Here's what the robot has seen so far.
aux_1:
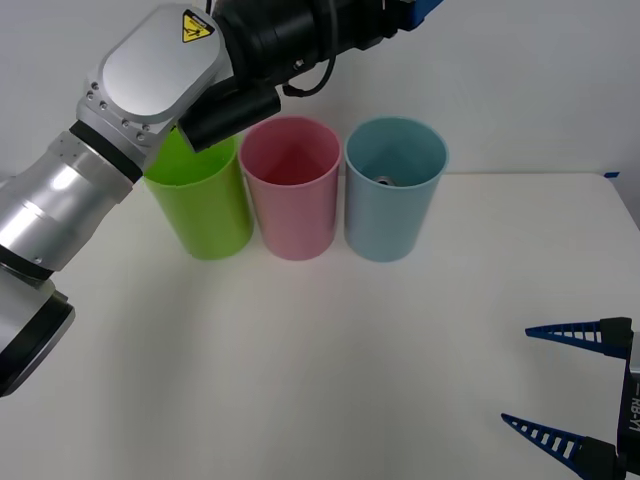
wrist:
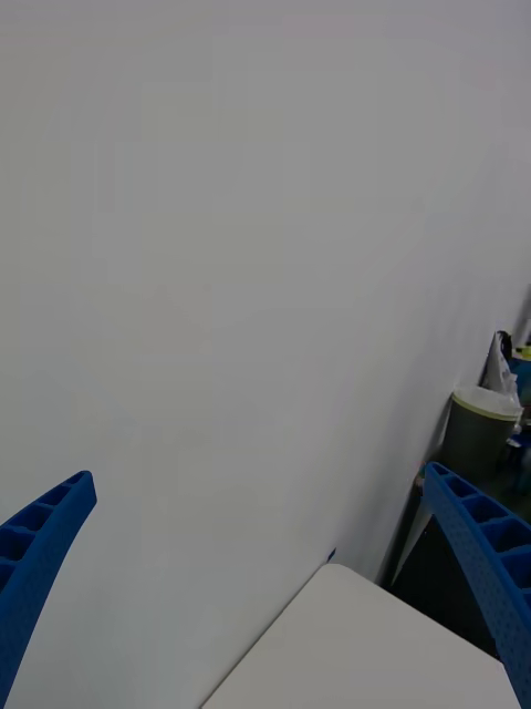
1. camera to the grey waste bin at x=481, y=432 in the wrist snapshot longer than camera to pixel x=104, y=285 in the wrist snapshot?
yes
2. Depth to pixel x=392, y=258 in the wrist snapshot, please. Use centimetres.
Pixel x=392, y=258 in the wrist snapshot has a depth from the camera of 58.2cm.
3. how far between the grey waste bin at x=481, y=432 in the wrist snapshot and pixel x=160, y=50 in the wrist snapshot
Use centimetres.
From the grey waste bin at x=481, y=432 in the wrist snapshot to pixel x=160, y=50 in the wrist snapshot it is 136.2cm.
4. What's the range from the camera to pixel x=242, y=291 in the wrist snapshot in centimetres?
Pixel x=242, y=291 in the wrist snapshot sits 33.9cm from the camera.
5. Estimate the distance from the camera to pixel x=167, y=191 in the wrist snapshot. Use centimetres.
As far as I can tell, pixel x=167, y=191 in the wrist snapshot is 25.3cm from the camera.
